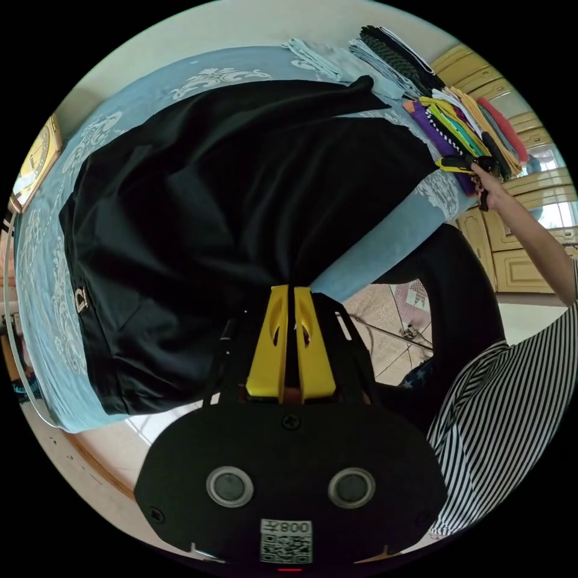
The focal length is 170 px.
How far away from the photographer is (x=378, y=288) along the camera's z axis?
1105 millimetres

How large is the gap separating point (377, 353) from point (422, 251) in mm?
977

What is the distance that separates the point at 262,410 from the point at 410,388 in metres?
0.504

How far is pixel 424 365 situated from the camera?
1.278 feet

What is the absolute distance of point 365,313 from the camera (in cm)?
110.7

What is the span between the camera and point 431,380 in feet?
1.118

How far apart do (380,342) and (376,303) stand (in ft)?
1.001

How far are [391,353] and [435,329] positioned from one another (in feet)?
3.120

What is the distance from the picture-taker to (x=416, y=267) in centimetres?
46.6

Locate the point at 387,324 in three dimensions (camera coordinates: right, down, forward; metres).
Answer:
(0.746, 0.234, 1.173)

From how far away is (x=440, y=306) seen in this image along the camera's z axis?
384 mm

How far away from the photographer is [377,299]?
1.121 meters

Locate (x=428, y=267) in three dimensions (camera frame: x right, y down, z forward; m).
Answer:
(0.432, -0.082, 0.421)

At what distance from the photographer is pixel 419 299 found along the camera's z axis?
3.995ft

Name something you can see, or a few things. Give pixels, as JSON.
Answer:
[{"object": "striped sleeve", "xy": [511, 409]}, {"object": "blue patterned bed cover", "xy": [385, 240]}, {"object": "black long pants", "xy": [229, 198]}]
